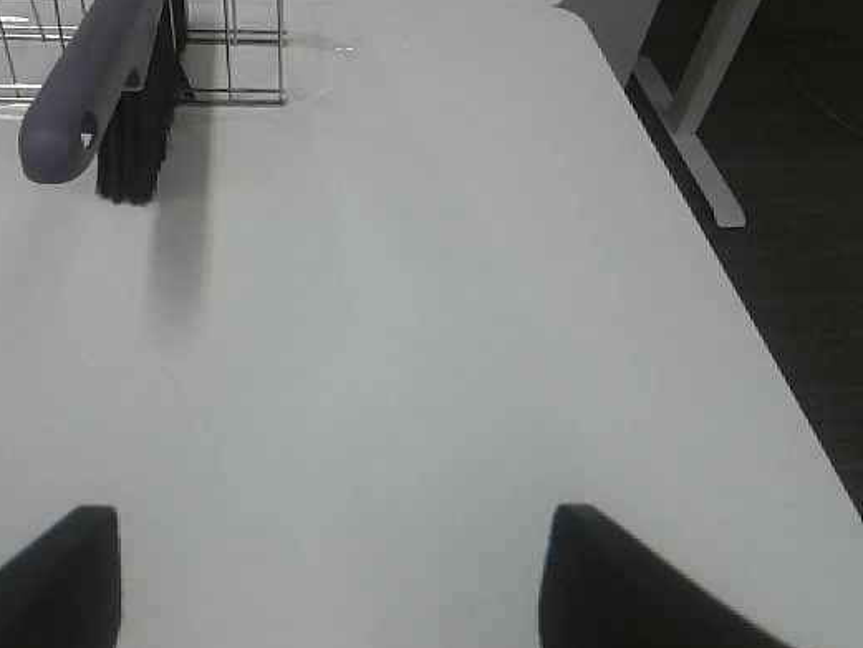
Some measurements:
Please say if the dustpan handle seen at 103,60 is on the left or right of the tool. Left, no doubt.
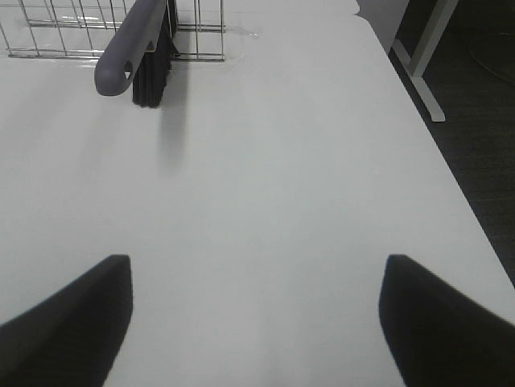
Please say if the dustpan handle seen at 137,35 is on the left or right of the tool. Left, no doubt.
